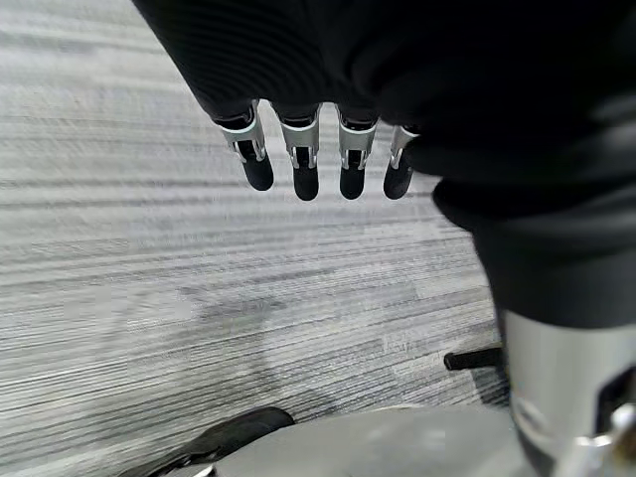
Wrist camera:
Q1. Work out how far pixel (37,94) is from the camera's viewpoint. Measure in centimetres. Tell me briefly.
A1. The range from the camera to pixel (37,94) is 43.4 cm.

Q2. Which sits further from the lens, pixel (333,259) or pixel (536,342)? Tell me briefly.
A2. Of pixel (536,342) and pixel (333,259), the camera is farther from pixel (333,259).

Q3. From the camera, how far is pixel (603,341)? Measure in centimetres. Tell me briefly.
A3. From where the picture was taken, pixel (603,341) is about 5.9 cm away.

